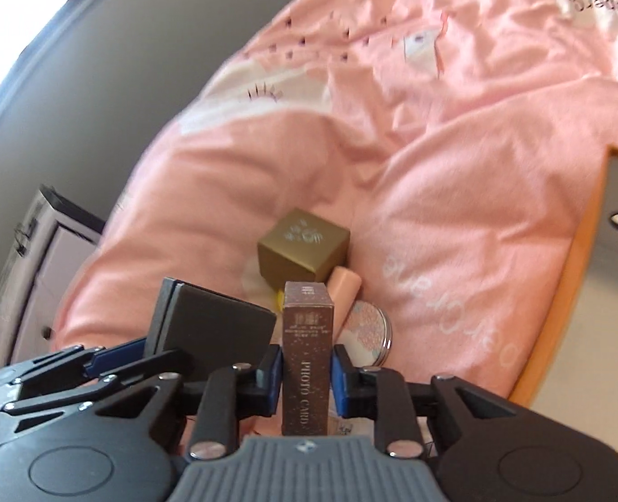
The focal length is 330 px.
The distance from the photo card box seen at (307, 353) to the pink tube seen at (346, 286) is 15.4 cm.
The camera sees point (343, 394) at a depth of 8.9 cm.
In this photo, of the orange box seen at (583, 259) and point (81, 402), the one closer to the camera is point (81, 402).
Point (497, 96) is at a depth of 25.7 cm.
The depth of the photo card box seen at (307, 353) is 12.1 cm.
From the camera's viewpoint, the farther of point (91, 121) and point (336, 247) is point (91, 121).
